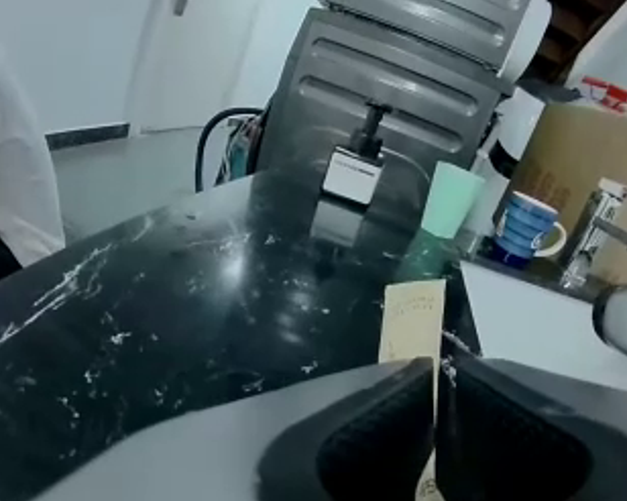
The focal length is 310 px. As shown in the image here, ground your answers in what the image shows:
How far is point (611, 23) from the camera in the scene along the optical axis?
0.950 meters

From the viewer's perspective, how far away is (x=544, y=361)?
8.19 inches

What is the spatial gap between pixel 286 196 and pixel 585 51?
2385 millimetres

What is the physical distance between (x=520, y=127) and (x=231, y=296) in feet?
4.346

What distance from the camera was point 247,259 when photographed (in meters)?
0.241

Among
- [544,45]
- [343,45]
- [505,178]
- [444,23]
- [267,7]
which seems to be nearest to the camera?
[444,23]

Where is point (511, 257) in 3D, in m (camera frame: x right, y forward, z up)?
(0.265, 0.360, -0.016)

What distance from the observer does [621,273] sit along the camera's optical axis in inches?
14.68

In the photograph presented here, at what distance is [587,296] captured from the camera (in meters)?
0.330

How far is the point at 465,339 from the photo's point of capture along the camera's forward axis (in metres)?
0.211

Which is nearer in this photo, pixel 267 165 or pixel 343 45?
pixel 343 45

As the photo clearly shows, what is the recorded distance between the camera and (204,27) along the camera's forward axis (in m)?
2.005

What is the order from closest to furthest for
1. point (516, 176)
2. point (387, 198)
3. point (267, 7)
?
point (387, 198) → point (516, 176) → point (267, 7)

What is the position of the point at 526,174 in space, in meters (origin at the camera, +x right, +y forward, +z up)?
(0.594, 0.712, 0.217)

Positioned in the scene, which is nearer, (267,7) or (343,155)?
(343,155)

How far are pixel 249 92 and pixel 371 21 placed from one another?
2581 mm

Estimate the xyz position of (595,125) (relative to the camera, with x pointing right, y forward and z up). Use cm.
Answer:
(55.4, 40.9, 25.8)

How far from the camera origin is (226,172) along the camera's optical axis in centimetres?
155.3

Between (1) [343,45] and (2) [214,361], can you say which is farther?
(1) [343,45]

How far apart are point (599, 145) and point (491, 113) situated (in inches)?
9.97

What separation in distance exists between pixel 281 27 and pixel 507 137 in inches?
102.57

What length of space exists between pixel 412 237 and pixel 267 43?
119.58 inches

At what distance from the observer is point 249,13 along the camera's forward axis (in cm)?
225.4
